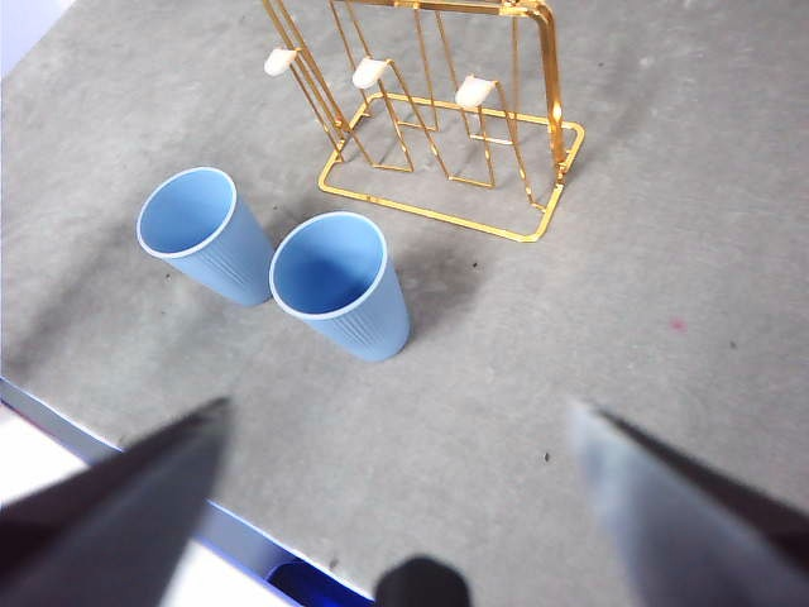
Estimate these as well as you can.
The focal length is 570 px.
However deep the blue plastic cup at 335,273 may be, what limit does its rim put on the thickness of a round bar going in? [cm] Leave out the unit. 7.8
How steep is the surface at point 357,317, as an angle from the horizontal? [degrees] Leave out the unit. 87
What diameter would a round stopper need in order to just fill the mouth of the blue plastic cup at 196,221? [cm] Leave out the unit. 7.6
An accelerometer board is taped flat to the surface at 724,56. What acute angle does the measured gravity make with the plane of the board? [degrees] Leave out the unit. 90
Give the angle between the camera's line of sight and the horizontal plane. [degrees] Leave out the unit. 59
